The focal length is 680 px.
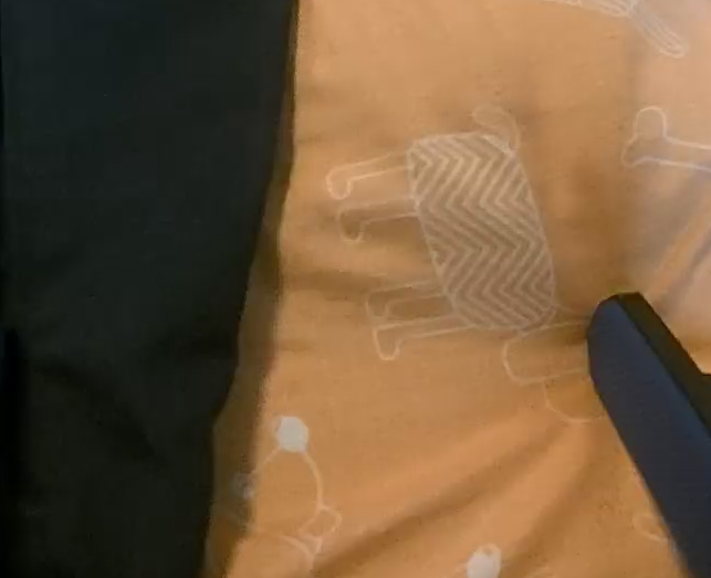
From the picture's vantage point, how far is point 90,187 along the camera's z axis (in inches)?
4.53

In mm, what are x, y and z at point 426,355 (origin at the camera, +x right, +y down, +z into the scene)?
(11, 11, 108)

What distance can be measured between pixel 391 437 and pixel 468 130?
0.180 feet

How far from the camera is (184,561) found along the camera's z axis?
0.309 feet

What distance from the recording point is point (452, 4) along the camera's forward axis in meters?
0.128

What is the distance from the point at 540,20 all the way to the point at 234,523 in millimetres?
108

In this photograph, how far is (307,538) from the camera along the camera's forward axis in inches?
3.89

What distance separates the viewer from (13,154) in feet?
0.378

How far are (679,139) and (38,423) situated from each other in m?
0.121

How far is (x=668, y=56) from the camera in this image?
11.7 centimetres

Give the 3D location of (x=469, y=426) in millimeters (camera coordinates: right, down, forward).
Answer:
(18, 22, 105)

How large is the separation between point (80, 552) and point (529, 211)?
92 millimetres

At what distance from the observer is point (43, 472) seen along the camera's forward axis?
0.322 ft

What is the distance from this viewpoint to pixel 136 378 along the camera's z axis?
0.103m

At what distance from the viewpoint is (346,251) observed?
113 millimetres

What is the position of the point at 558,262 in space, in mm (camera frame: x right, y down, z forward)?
(34, -3, 111)

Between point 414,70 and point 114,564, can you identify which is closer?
point 114,564

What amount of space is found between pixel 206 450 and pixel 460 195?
0.194 ft

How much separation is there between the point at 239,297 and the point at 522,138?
0.056 metres
